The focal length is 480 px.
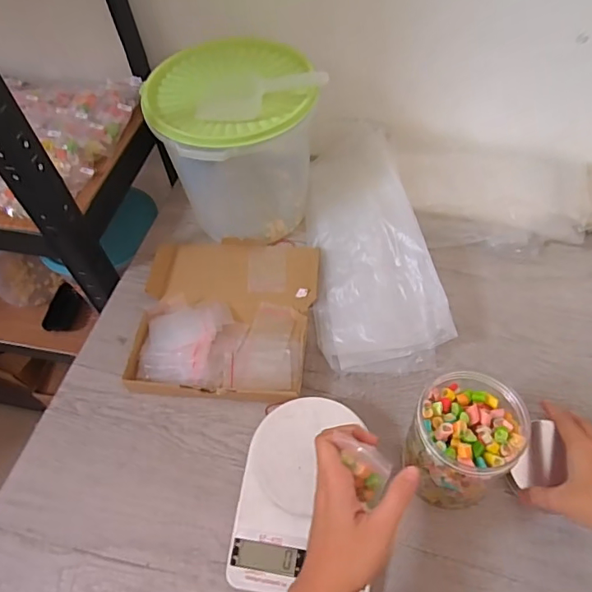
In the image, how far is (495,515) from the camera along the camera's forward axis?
18.33 inches

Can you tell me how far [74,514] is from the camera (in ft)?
1.620

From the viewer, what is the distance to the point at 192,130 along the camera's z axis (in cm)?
54.6

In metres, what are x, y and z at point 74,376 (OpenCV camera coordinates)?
(-0.270, 0.098, 0.589)

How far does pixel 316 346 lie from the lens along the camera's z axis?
58.4cm

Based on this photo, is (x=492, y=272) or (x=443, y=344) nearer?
(x=443, y=344)

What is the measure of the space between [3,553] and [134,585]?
137mm

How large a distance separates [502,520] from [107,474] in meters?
0.405

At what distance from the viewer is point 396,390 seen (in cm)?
54.8

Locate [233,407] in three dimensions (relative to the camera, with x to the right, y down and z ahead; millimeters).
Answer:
(-72, 128, 553)

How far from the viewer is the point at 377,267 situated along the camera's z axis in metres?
0.604

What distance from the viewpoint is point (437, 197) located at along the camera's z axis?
0.665 m

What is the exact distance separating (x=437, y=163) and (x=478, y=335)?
26.8 cm

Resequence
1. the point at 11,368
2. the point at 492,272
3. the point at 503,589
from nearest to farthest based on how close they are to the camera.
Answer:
the point at 503,589 → the point at 492,272 → the point at 11,368

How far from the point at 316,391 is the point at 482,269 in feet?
0.938

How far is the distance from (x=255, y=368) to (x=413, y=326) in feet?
0.635

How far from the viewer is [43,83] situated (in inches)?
32.06

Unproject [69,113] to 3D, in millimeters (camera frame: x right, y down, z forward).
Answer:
(-338, -272, 720)

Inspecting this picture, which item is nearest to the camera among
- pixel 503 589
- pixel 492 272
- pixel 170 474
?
pixel 503 589

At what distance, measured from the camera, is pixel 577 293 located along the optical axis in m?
0.612

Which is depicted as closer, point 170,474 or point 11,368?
point 170,474

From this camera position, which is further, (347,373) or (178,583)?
(347,373)

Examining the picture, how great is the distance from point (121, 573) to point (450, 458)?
329mm
